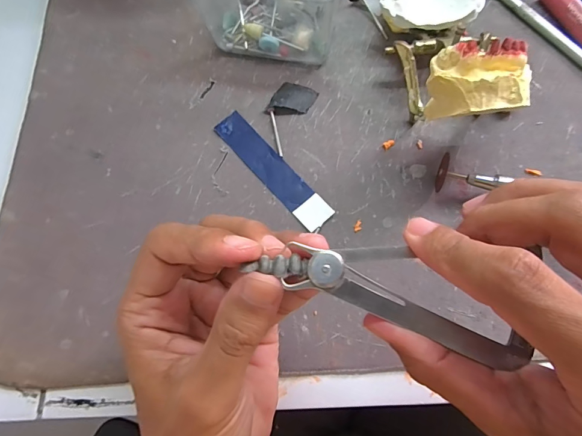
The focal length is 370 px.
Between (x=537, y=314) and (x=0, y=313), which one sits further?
(x=0, y=313)

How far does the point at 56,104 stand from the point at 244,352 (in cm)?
24.8

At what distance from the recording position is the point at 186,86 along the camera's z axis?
283 millimetres

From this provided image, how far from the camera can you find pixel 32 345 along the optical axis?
22.8 centimetres

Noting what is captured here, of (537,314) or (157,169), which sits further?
(157,169)

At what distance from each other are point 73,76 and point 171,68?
0.234 ft

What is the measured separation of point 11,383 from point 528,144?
35.5 cm

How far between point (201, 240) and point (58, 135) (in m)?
0.200

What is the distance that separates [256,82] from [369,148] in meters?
0.099

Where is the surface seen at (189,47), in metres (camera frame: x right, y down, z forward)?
(-0.077, -0.132, 0.296)

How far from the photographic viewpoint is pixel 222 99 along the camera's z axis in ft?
0.903

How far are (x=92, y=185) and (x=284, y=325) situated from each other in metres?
0.159

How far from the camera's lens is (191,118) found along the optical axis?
0.274 metres

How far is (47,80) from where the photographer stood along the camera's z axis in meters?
0.291

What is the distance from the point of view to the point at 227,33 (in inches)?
11.08

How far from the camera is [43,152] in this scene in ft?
0.890

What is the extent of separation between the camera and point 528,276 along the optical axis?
0.314 feet

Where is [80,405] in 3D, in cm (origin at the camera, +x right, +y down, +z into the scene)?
(-11.7, 10.6, 21.8)

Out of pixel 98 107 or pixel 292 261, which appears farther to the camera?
pixel 98 107

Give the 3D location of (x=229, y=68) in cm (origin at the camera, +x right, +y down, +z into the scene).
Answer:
(-4.5, -11.2, 28.5)

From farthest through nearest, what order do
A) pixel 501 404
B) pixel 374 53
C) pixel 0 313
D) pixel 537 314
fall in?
pixel 374 53
pixel 0 313
pixel 501 404
pixel 537 314

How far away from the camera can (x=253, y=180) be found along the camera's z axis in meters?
0.253

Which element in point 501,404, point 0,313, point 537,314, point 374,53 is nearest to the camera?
point 537,314
